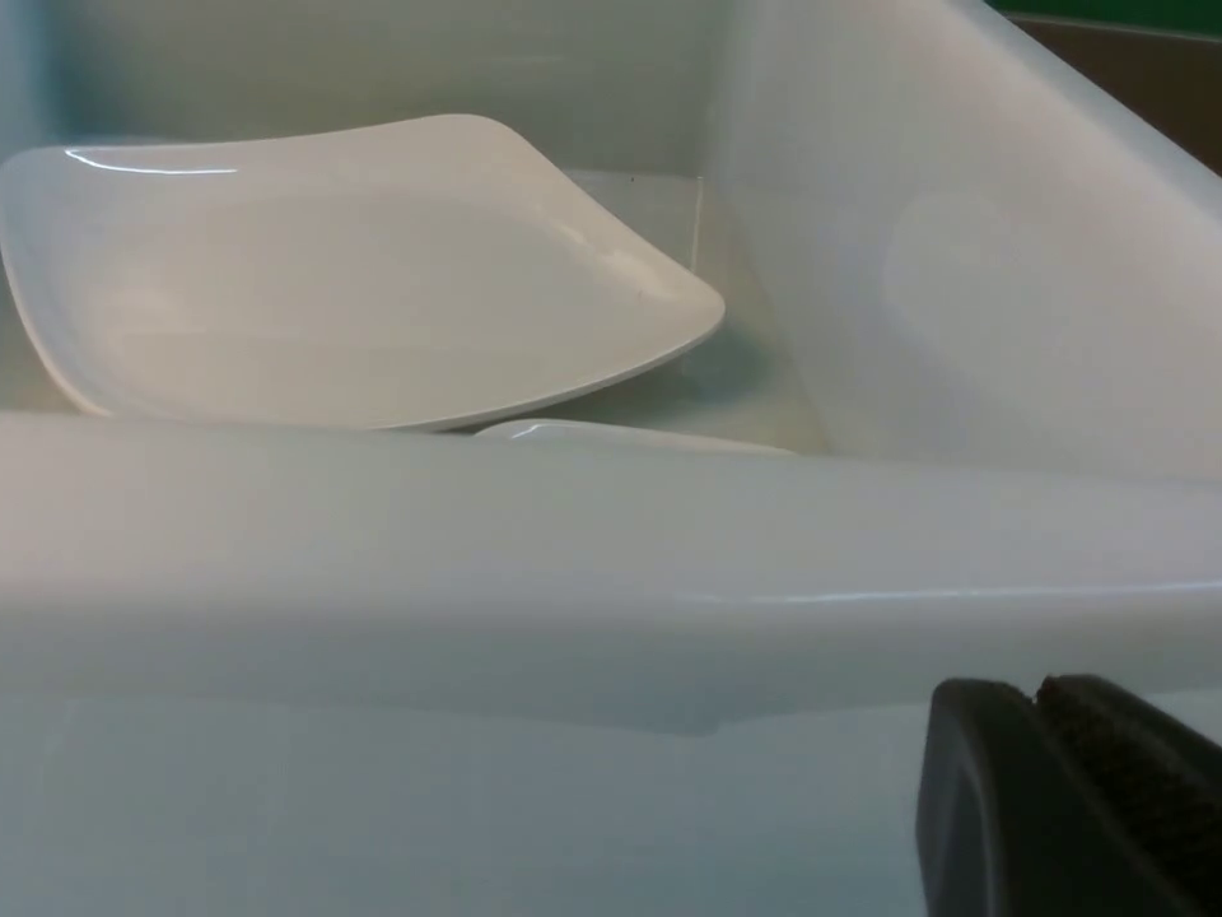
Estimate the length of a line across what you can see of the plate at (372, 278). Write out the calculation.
Physical size ≈ 24.8 cm
Edges: (18, 307), (661, 254)
Apparent size = √((661 − 18)² + (307 − 254)²) = 645 px
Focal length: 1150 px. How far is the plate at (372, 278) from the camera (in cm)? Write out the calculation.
Depth = focal length × physical size ÷ apparent size = 1150 × 24.8 ÷ 645 = 44.2 cm
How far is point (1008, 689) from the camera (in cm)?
11.2
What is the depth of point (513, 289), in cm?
47.1
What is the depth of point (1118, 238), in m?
0.25
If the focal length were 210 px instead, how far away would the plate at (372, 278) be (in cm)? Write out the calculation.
Depth = focal length × physical size ÷ apparent size = 210 × 24.8 ÷ 645 = 8.1 cm
